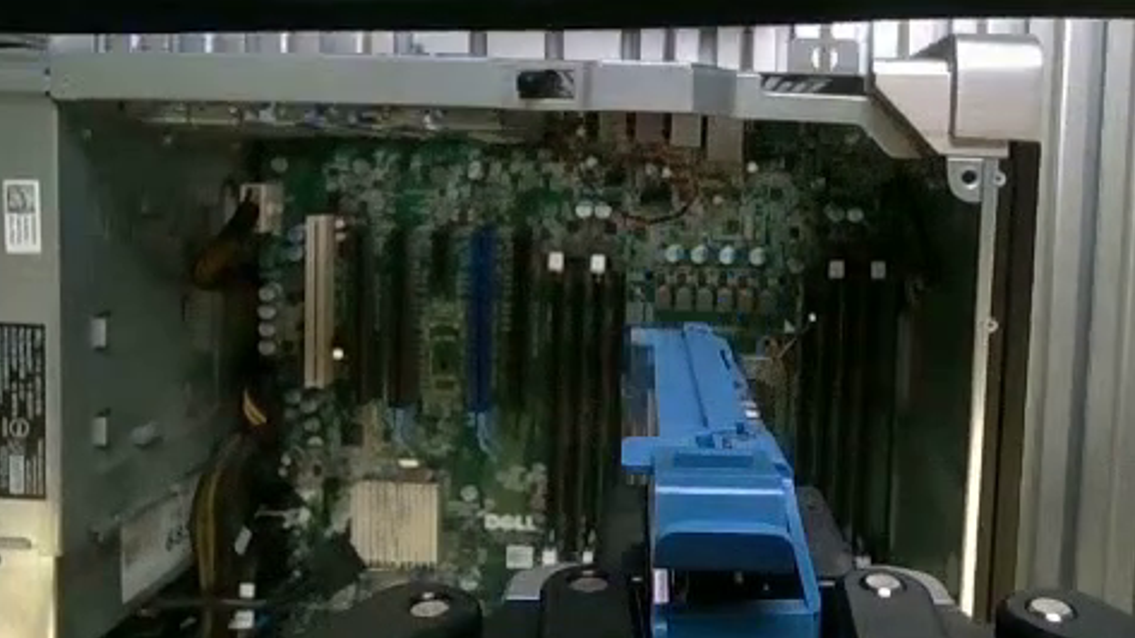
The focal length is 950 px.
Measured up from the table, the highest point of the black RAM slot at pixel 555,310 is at 0.019 meters.
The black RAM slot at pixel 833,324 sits 0.476 meters from the camera.
